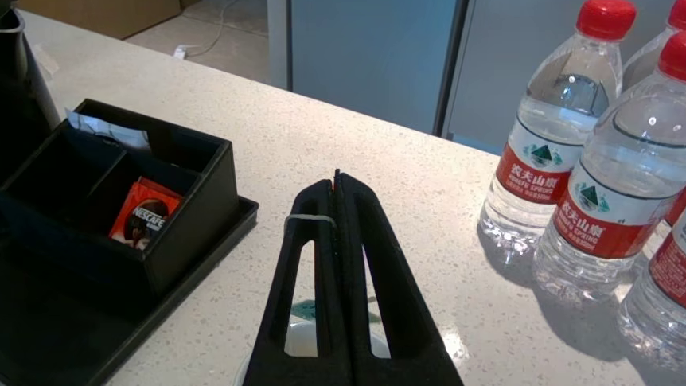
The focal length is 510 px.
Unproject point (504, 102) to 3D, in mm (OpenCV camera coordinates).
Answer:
(504, -285, 1691)

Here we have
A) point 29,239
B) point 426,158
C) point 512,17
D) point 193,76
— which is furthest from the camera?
point 512,17

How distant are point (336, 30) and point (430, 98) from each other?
39.0 cm

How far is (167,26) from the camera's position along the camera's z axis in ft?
9.190

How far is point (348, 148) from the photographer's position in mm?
570

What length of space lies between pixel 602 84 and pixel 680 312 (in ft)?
0.511

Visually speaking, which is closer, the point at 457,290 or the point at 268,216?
the point at 457,290

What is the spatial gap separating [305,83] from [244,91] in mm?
1278

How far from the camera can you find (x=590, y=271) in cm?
39.0

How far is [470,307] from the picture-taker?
41.2 centimetres

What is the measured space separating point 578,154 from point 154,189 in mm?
329

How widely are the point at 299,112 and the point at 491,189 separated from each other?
268mm

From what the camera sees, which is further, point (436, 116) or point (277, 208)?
point (436, 116)

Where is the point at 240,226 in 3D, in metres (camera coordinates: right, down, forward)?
(-0.091, 0.030, 0.444)

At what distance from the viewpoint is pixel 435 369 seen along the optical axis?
78 mm

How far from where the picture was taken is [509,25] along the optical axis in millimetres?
1532

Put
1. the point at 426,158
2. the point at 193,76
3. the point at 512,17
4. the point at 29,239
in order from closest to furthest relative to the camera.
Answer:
the point at 29,239, the point at 426,158, the point at 193,76, the point at 512,17

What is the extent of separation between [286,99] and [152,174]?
0.874 feet

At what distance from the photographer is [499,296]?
422mm

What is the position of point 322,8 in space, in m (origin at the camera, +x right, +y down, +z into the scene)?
(-0.073, -0.608, 1.716)

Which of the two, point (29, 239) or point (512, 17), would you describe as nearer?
point (29, 239)

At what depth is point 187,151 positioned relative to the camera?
42.7 centimetres

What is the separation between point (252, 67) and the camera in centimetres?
244.0
